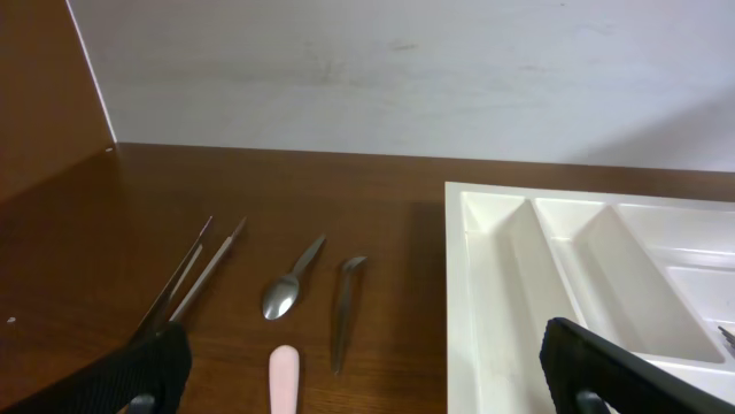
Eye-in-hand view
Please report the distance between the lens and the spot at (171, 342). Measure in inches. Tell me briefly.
3.4 inches from the camera.
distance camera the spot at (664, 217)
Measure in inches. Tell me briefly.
Maybe 15.3 inches.
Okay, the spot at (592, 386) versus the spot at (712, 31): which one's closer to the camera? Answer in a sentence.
The spot at (592, 386) is nearer the lens.
